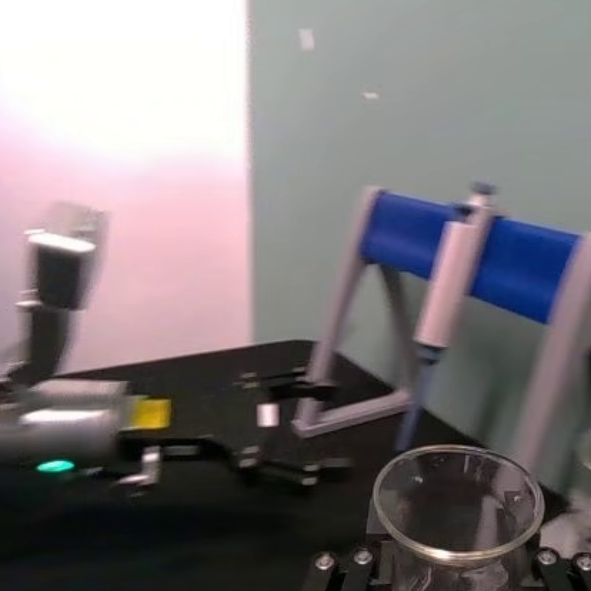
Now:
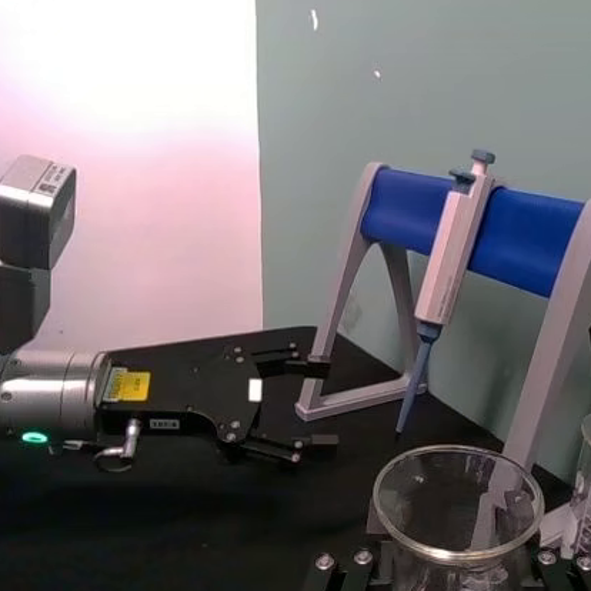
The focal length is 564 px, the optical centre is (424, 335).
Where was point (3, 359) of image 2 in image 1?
[29, 391]
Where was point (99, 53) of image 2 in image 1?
[91, 70]
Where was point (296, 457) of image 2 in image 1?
[308, 481]
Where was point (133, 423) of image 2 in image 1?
[153, 450]
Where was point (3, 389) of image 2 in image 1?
[28, 420]
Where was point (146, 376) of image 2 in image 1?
[162, 403]
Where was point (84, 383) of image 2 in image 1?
[105, 412]
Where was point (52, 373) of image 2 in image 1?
[73, 403]
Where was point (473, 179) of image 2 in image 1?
[474, 210]
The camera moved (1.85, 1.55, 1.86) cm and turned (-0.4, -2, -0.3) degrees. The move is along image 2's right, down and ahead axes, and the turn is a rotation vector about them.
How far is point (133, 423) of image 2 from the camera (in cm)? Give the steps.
Match in image 1: (153, 450)
Lens distortion: small
Without the rotation = (153, 450) rotated by (0.4, 2, 0.3) degrees = (177, 443)
Parallax in x = 177 − 133 = 44 px
Pixels from centre = 177 − 424 = -247 px
Depth = (focal length × move right − pixels from centre × move ahead) / parallax = (564 × 1.85 − (-247) × 1.86) / 44 = (1043.4 − (-459.42)) / 44 = 1502.82 / 44 = 34.2 cm
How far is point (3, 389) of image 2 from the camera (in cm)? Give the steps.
Match in image 1: (28, 420)
Lens distortion: small
Without the rotation = (28, 420) rotated by (0.4, 2, 0.3) degrees = (57, 412)
Parallax in x = 57 − 3 = 54 px
Pixels from centre = 57 − 424 = -367 px
Depth = (focal length × move right − pixels from centre × move ahead) / parallax = (564 × 1.85 − (-367) × 1.86) / 54 = (1043.4 − (-682.62)) / 54 = 1726.02 / 54 = 32.0 cm
